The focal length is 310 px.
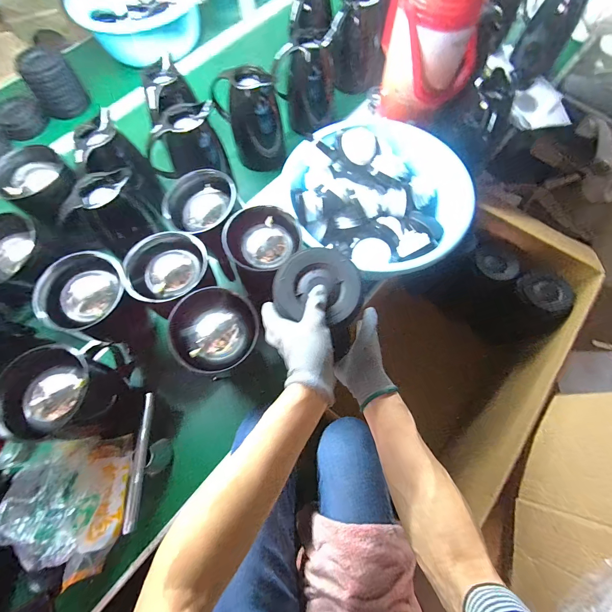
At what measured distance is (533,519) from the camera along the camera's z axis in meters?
0.553

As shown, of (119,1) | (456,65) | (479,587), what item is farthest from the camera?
(119,1)

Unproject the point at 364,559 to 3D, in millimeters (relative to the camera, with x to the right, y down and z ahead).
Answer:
(79, 344, 423)

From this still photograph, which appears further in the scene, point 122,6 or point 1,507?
point 122,6

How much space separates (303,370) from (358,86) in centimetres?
87.0

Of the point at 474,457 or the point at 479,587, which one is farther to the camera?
the point at 474,457

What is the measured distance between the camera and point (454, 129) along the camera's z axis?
2.415ft

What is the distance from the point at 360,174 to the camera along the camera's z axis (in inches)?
25.33

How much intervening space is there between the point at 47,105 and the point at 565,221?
7.080 ft

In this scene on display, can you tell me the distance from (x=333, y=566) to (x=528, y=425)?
1.642 feet

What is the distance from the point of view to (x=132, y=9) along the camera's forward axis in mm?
949

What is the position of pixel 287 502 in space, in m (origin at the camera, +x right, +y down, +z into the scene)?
(-0.029, 0.304, 0.483)

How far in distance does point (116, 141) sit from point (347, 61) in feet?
2.049

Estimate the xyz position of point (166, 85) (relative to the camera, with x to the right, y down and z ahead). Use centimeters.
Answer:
(-28.8, -45.4, 64.2)

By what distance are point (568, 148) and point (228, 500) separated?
4.817 ft

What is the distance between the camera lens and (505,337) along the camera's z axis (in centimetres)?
86.8

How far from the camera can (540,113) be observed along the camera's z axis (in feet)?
2.931

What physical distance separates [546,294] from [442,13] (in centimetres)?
65.0

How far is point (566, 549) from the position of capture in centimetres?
48.9

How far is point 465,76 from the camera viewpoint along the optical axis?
0.689 meters

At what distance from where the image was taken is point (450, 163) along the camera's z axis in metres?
0.641

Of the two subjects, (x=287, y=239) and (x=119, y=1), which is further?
(x=119, y=1)

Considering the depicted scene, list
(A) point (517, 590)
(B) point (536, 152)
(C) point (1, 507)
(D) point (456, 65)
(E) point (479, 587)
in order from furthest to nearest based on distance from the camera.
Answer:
(B) point (536, 152) > (D) point (456, 65) > (A) point (517, 590) > (C) point (1, 507) > (E) point (479, 587)
